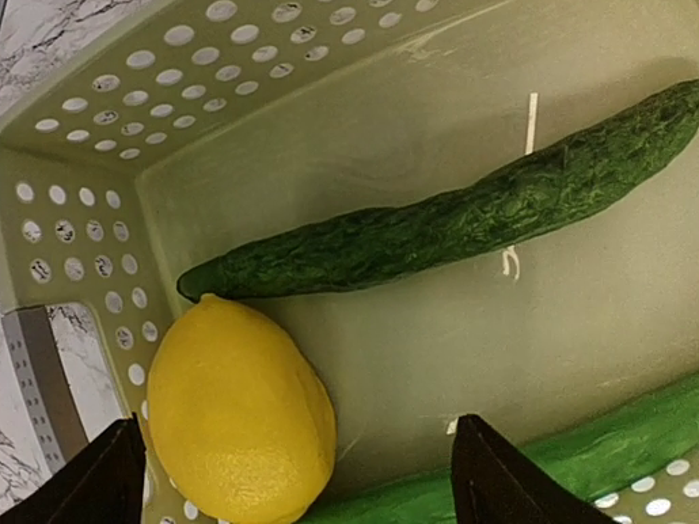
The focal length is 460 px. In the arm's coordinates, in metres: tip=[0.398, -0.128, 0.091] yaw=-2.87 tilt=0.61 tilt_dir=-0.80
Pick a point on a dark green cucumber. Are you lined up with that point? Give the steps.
Dark green cucumber: at (460, 219)
Spot straight below the gripper: (362, 363)
Offset right in the picture ≈ 0.037 m
Offset up in the picture ≈ 0.053 m
Picture right, in the arm's axes = (cos(yaw), sin(yaw)) = (cos(-2.87), sin(-2.87)) = (-0.963, -0.268)
Picture up, in the arm's axes = (-sin(yaw), cos(yaw)) = (0.268, -0.963)
Move = offset right · picture right + offset up · picture up = 0.037 · (-0.963, -0.268) + 0.053 · (0.268, -0.963) = (-0.021, -0.061) m
Target = tip + move = (0.398, -0.128) + (-0.021, -0.061) = (0.377, -0.189) m
Length of the move = √((-0.021)² + (-0.061)²) = 0.065 m
Lined up (within 0.02 m)? 0.065 ≥ 0.02, so no
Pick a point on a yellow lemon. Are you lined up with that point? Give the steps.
Yellow lemon: at (240, 412)
Spot straight below the gripper: (362, 363)
Offset right in the picture ≈ -0.030 m
Offset up in the picture ≈ -0.006 m
Picture right, in the arm's axes = (cos(yaw), sin(yaw)) = (cos(-2.87), sin(-2.87)) = (-0.963, -0.268)
Picture up, in the arm's axes = (-sin(yaw), cos(yaw)) = (0.268, -0.963)
Move = offset right · picture right + offset up · picture up = -0.030 · (-0.963, -0.268) + (-0.006) · (0.268, -0.963) = (0.027, 0.014) m
Target = tip + move = (0.398, -0.128) + (0.027, 0.014) = (0.425, -0.114) m
Length of the move = √(0.027² + 0.014²) = 0.030 m
Lined up (within 0.02 m)? 0.030 ≥ 0.02, so no
